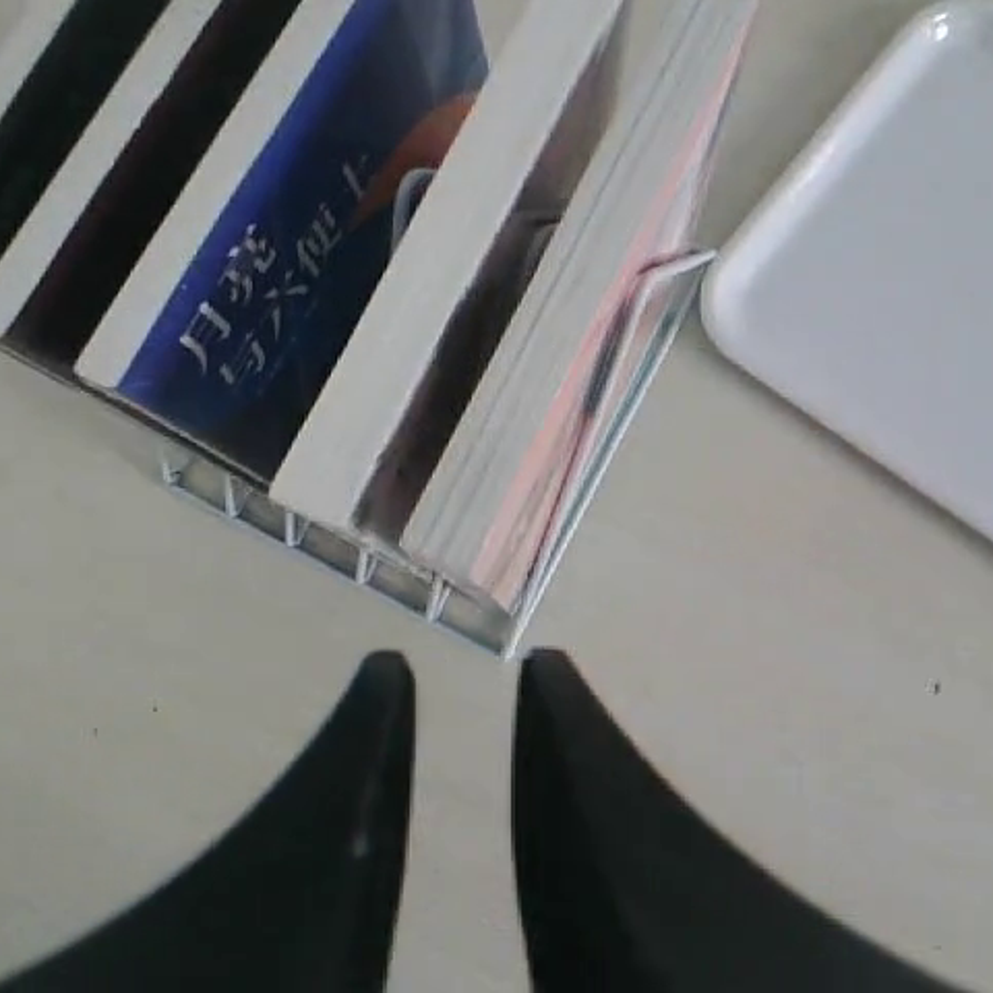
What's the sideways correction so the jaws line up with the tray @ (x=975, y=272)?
Right 8.2 inches.
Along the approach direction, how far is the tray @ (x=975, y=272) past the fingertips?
~12.4 inches.
